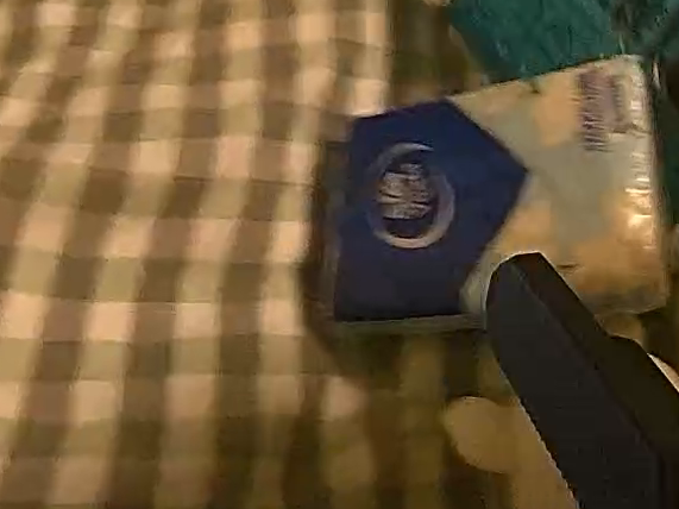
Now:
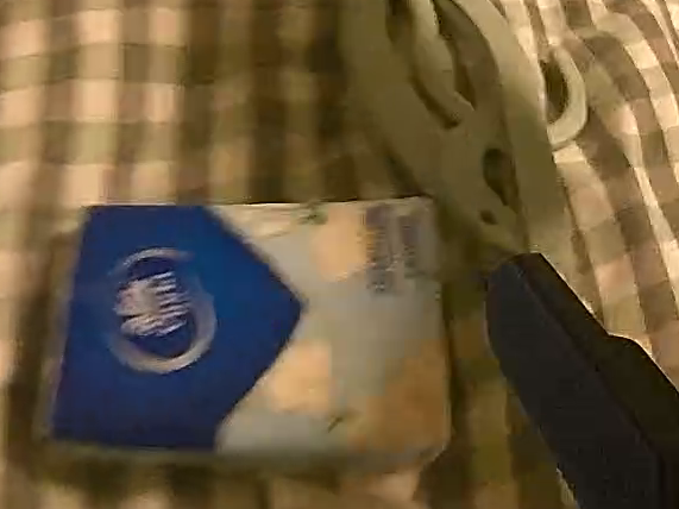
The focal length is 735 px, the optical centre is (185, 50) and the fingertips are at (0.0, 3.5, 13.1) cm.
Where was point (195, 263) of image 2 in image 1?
[438, 151]
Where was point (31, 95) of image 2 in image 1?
[323, 19]
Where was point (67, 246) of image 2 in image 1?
[339, 150]
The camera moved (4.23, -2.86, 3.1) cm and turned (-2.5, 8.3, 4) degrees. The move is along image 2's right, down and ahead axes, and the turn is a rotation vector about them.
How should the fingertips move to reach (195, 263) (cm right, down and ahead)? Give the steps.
Match in image 1: (438, 151)
Lens distortion: too large to triangulate
Estimated depth ~ 13.3 cm
Right of the camera = (x - centre x) * depth / focal length = (195 - 185) * 13.3 / 735 = 0.2 cm
Down from the camera = (y - centre y) * depth / focal length = (263 - 50) * 13.3 / 735 = 3.9 cm
Offset = (right, down, depth) - fingertips = (0.2, 3.9, 13.3) - (0.0, 3.5, 13.1) = (0.2, 0.4, 0.2) cm
Between the fingers? yes
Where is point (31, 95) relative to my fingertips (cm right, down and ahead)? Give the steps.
Match in image 1: (323, 19)
Lens distortion: small
With the camera's turn undone = (323, 19) rotated by (2.5, -8.3, -4) degrees = (212, -18)
Disparity in x = 212 - 31 = 181 px
Pixels from centre = 212 - 185 = 27 px
Depth = (focal length * move right - pixels from centre * move ahead) / disparity = (735 * 4.23 - 27 * 3.1) / 181 = (3109.05 - 83.7) / 181 = 3025.35 / 181 = 16.7 cm
Right of the camera = (x - centre x) * depth / focal length = (31 - 185) * 16.7 / 735 = -3.5 cm
Down from the camera = (y - centre y) * depth / focal length = (95 - 50) * 16.7 / 735 = 1.0 cm
Offset = (right, down, depth) - fingertips = (-3.5, 1.0, 16.7) - (0.0, 3.5, 13.1) = (-3.5, -2.5, 3.6) cm
Between the fingers? no
